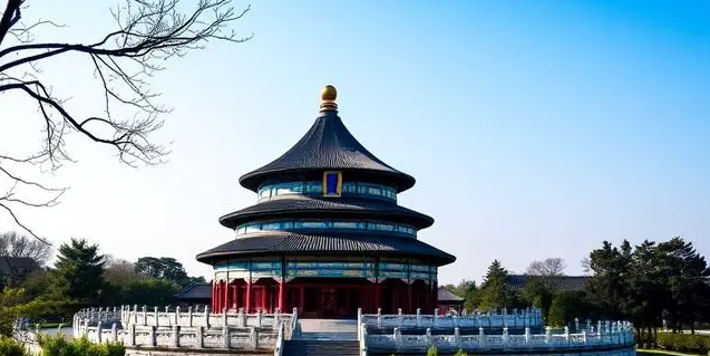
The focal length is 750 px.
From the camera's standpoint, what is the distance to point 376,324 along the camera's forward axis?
3099cm

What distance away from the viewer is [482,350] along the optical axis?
29906 mm

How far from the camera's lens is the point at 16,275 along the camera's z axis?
71077 mm

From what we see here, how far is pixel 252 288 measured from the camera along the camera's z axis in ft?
136

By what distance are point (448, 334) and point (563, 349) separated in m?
4.73

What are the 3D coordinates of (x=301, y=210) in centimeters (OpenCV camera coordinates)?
(-301, 181, 4196)

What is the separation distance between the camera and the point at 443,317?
3337cm

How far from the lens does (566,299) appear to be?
57.3 m

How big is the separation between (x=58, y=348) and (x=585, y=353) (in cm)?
2924

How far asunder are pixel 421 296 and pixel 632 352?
11326mm

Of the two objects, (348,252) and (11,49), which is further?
(348,252)

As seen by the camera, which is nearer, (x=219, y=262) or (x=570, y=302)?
(x=219, y=262)

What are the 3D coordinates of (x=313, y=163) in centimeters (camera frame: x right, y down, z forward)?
(-249, -85, 4486)

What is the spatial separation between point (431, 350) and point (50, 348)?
8.14 meters

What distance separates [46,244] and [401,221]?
1438 inches

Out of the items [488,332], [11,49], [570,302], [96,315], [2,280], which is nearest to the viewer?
[11,49]

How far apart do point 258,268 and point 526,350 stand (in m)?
16.0

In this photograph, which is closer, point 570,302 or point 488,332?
point 488,332

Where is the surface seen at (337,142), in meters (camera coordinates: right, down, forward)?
(-1.19, -2.29, 48.81)

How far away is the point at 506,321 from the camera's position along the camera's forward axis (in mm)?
37267

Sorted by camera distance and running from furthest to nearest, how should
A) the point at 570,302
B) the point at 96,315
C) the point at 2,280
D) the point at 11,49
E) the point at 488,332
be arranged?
the point at 2,280 > the point at 570,302 > the point at 96,315 > the point at 488,332 > the point at 11,49

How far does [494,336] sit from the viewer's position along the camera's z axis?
30359mm

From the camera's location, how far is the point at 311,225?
1683 inches
